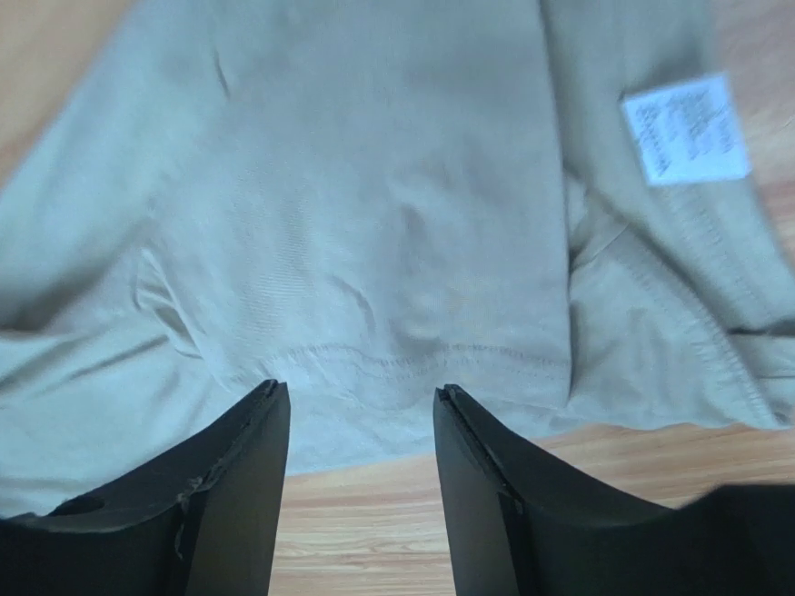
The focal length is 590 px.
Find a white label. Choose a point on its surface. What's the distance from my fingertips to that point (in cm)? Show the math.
Where the fingertips would meet: at (357, 393), depth ~ 14.9 cm
White label: at (687, 130), depth ~ 18.1 cm
Forward = object depth - fingertip depth = 18.1 - 14.9 = 3.2 cm
Right of the fingertips ~ 10.3 cm
Down from the fingertips ~ -7.8 cm
Total distance = sqrt(forward**2 + right**2 + down**2) = sqrt(3.2**2 + 10.3**2 + (-7.8)**2) = 13.3 cm
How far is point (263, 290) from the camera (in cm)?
27.5
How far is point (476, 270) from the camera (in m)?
0.237
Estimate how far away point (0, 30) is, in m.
0.229
